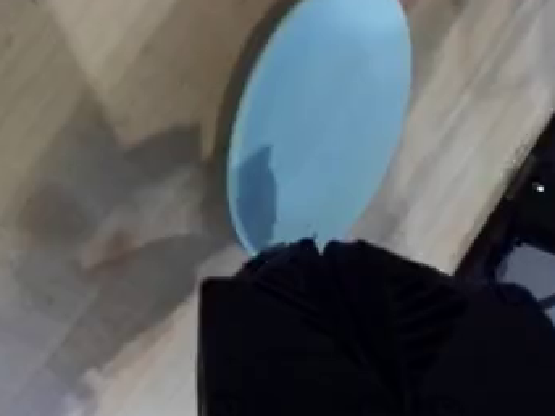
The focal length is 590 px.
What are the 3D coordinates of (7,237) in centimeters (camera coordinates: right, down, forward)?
(-7.0, 0.8, 14.5)

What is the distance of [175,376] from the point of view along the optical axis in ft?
0.744

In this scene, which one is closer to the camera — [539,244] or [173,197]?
[173,197]

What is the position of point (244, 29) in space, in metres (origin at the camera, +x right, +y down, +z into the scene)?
(-0.011, -0.057, 0.189)

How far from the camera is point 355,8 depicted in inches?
8.79

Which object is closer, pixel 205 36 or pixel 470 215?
pixel 205 36

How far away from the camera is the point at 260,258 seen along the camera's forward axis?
0.587ft

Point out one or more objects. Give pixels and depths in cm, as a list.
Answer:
- light blue plate (328, 100): 23.4 cm

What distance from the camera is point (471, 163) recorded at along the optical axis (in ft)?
1.317

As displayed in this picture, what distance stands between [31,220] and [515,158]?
1.339 ft

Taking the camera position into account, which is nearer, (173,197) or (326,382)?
(326,382)

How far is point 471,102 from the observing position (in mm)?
363

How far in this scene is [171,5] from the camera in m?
0.163

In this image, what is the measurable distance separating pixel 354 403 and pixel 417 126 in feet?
0.697

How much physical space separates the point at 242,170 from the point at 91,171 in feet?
0.191

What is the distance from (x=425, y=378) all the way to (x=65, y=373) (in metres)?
0.108

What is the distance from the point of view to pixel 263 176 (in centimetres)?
21.7

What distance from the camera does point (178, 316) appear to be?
214mm
